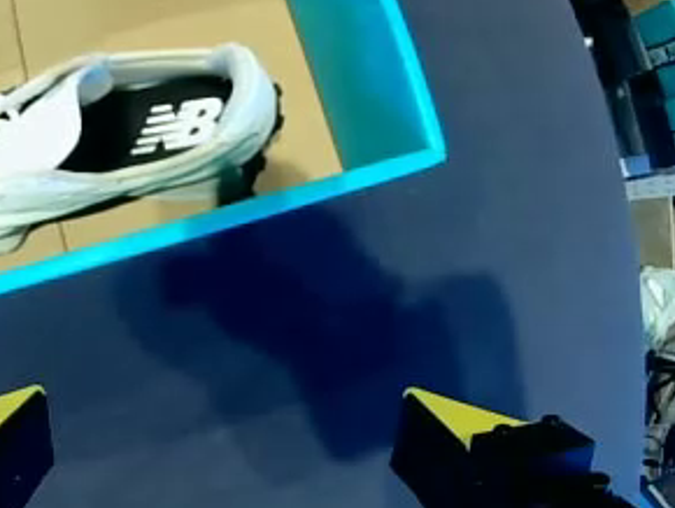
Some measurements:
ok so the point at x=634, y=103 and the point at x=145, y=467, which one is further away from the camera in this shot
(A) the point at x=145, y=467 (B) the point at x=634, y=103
(B)
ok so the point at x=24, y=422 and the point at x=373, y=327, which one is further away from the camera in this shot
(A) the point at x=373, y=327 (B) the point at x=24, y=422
(A)
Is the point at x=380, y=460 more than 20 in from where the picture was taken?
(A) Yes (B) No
(B)
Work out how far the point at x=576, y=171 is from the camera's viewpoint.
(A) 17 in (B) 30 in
(A)
